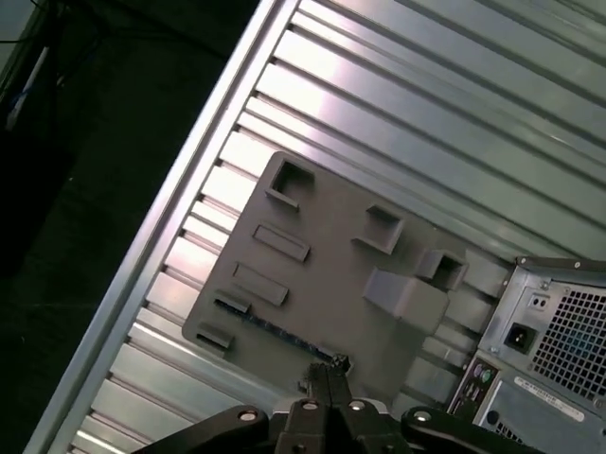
Q: Camera distance of the grey fixture plate at (331, 256)?
1: 19.5 cm 2: 10.3 cm 3: 36.9 cm
A: 3
Q: The spot at (91, 62) closer than the spot at (352, 221)?
1: Yes 2: No
A: 2
Q: Estimate depth: the spot at (188, 226).
1: 37.6 cm 2: 19.6 cm
A: 1
Q: What's the camera depth reading for the spot at (451, 125)?
1: 21.5 cm 2: 38.3 cm
A: 2
